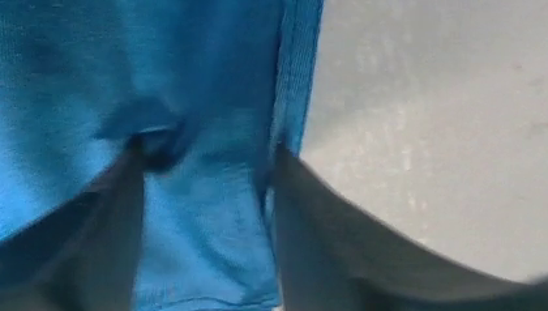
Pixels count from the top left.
Question: what depth is the spot at (x=120, y=182) at
Answer: About 11.3 cm.

Question: What's the camera's distance to the spot at (x=140, y=42)?
Answer: Its depth is about 12.7 cm.

Question: The spot at (x=247, y=197) or the spot at (x=375, y=17): which one is nearer the camera?
Answer: The spot at (x=375, y=17) is nearer the lens.

Question: How far does the spot at (x=146, y=96) sit from the spot at (x=183, y=221)?
Answer: Roughly 4.6 cm.

Question: the depth at the spot at (x=183, y=221)?
Answer: 16.9 cm, roughly.

Question: From the camera, how far is the spot at (x=146, y=96)?
Answer: Approximately 13.8 cm.

